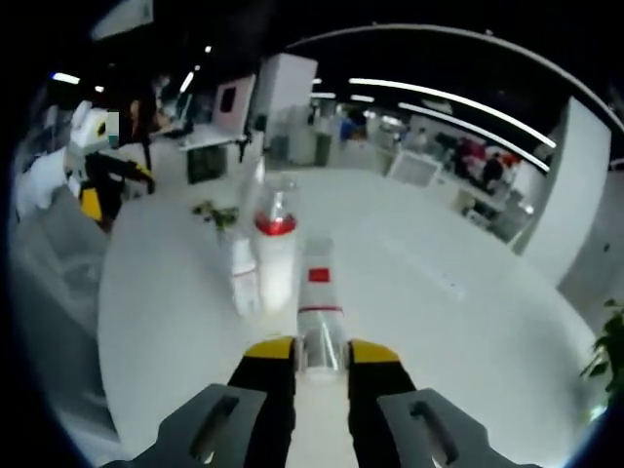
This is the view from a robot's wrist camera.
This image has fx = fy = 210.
The bottles located at (262, 259) from the surface at (151, 226), distance? Answer in cm.
=> 35.6 centimetres
depth from camera for the surface at (159, 238)
Answer in cm.
=> 32.3 centimetres
The surface at (486, 244) and the red-label tube located at (318, 292): distance? Answer in cm.
=> 78.9 centimetres
